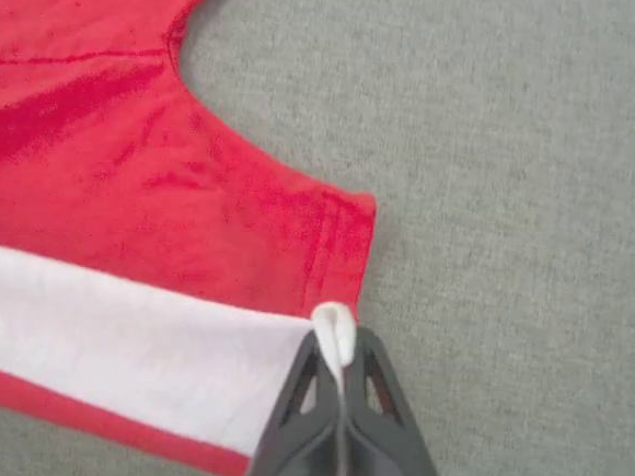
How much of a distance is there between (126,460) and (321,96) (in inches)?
6.34

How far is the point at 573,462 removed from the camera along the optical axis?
0.179 meters

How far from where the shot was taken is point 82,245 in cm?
19.8

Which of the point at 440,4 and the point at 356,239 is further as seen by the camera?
the point at 440,4

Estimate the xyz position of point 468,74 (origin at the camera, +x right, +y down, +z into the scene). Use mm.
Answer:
(64, -69, 237)

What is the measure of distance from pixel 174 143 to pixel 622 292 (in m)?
0.180

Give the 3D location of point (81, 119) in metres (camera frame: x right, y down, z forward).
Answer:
(-0.089, -0.044, 0.217)

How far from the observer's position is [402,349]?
0.639 ft

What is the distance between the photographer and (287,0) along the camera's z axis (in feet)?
0.820

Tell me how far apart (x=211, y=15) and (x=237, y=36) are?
0.050 feet

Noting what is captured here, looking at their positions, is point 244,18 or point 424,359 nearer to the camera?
point 424,359

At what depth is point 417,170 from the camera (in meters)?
0.220

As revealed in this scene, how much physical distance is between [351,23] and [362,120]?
0.157 ft

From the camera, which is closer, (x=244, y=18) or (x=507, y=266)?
(x=507, y=266)

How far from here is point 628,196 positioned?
0.706 feet

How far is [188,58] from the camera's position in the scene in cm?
23.7

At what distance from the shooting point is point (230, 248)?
0.630 feet

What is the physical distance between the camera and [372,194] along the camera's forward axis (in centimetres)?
21.6

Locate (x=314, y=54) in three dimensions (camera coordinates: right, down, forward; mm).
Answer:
(0, -76, 239)

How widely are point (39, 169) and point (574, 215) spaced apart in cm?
20.6
